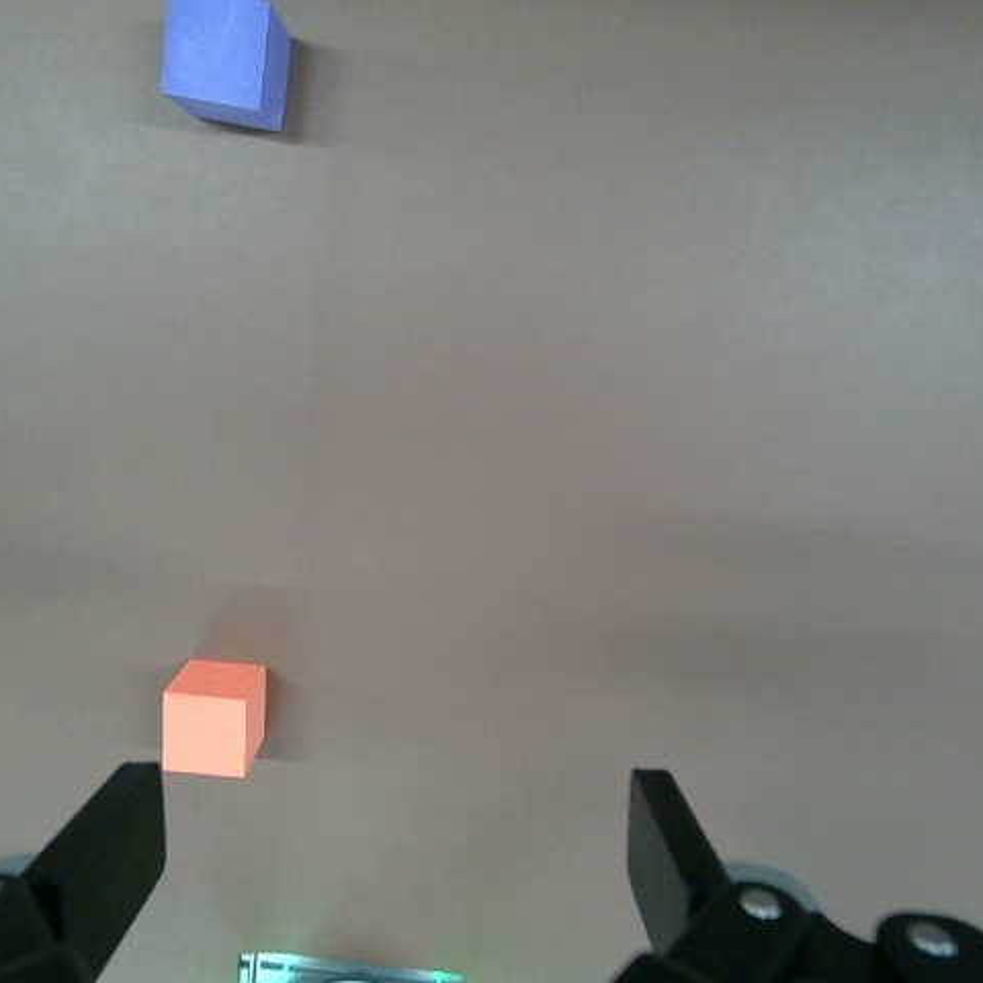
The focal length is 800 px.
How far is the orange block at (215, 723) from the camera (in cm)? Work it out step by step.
Real size ≈ 8.5 cm
Endpoints: (215, 660), (215, 775)
Size in pixels = 775 - 660 = 115 px
Depth = focal length * real size / size in pixels = 800 * 8.5 / 115 = 59.1 cm
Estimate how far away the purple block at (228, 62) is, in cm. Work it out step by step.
Real size ≈ 7.9 cm
Endpoints: (161, 57), (290, 68)
Size in pixels = sqrt((290 - 161)^2 + (68 - 57)^2) = 129 px
Depth = focal length * real size / size in pixels = 800 * 7.9 / 129 = 49.0 cm
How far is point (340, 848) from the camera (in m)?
0.654
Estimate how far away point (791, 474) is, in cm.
58.1
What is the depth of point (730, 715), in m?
0.625
